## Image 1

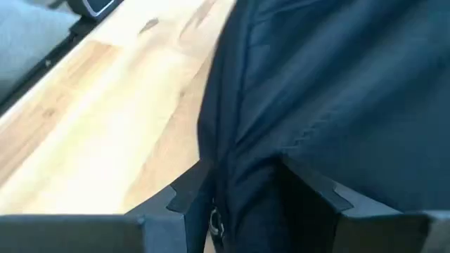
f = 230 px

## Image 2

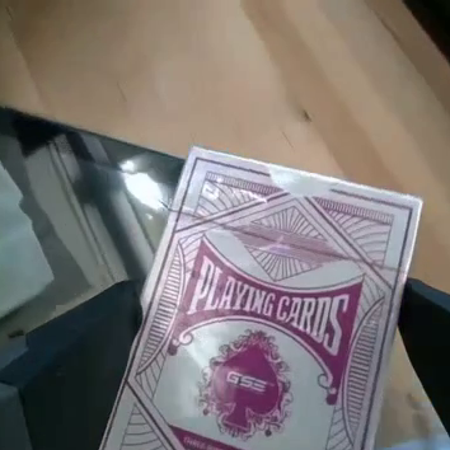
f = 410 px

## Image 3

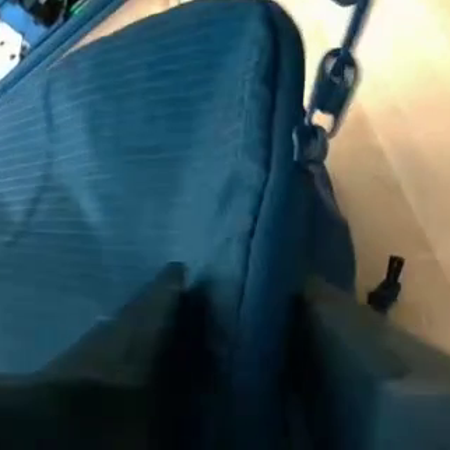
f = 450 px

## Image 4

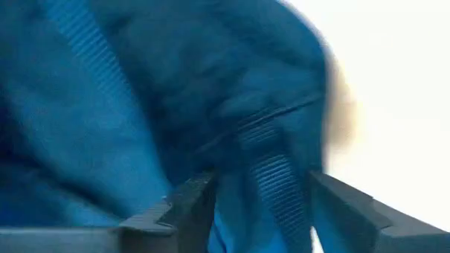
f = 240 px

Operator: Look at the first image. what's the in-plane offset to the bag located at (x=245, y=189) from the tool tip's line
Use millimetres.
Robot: 1 mm to the left, 10 mm down
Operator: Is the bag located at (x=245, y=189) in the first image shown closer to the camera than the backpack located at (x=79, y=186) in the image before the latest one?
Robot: yep
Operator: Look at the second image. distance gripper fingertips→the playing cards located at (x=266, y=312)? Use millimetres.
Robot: 5 mm
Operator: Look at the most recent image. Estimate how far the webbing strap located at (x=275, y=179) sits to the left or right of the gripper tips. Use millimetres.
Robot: 6 mm to the right
